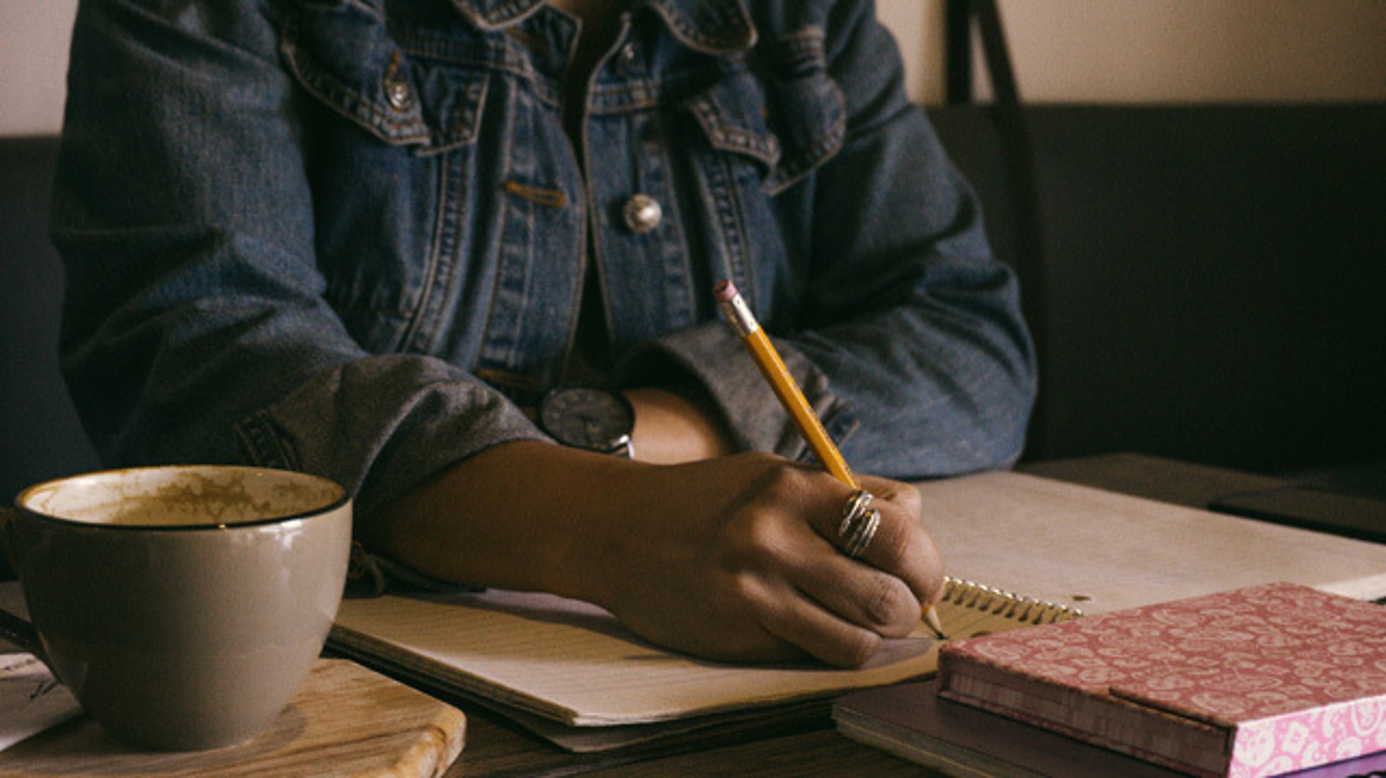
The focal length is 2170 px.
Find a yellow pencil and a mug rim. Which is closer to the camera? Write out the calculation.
Yellow pencil: at (790, 396), depth ≈ 83.7 cm
Mug rim: at (187, 526), depth ≈ 66.7 cm
Depths: 66.7 < 83.7
Closer: mug rim
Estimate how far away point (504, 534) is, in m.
0.884
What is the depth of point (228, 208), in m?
1.040
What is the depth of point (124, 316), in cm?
103.0
